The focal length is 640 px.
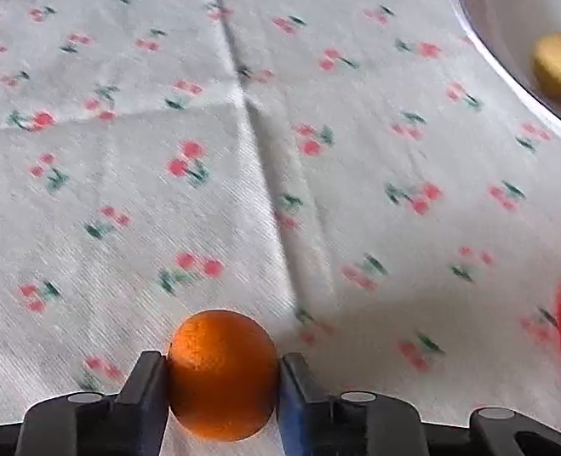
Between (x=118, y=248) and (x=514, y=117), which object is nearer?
(x=118, y=248)

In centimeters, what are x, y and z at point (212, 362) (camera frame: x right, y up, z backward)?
(-1.4, -2.9, -13.5)

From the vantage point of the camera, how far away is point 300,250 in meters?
0.199

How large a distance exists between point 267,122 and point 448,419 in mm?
121

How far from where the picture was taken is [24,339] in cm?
17.8

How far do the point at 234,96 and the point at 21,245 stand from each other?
3.76 inches

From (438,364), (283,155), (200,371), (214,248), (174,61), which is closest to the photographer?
(200,371)

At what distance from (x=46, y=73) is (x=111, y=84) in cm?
3.1

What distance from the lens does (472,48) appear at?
0.255 metres

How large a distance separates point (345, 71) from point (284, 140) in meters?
0.044

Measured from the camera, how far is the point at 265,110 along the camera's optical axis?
9.15 inches

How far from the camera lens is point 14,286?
188 millimetres

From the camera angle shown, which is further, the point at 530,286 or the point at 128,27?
the point at 128,27

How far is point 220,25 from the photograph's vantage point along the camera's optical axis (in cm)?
26.2

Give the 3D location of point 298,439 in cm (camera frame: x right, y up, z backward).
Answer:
(0.4, -3.8, -10.9)

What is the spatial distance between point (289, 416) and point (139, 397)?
0.099ft

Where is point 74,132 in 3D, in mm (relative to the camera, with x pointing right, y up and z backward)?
(-75, 35, -223)

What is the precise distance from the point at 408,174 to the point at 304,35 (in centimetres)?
8.2

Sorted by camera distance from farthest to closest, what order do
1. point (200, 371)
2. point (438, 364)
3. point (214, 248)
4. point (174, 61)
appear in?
point (174, 61) > point (214, 248) > point (438, 364) > point (200, 371)

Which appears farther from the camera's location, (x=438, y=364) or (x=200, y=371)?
(x=438, y=364)

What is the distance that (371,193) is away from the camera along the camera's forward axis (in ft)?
0.697

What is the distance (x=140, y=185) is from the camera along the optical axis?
21.2 centimetres

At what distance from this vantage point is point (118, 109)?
0.233m
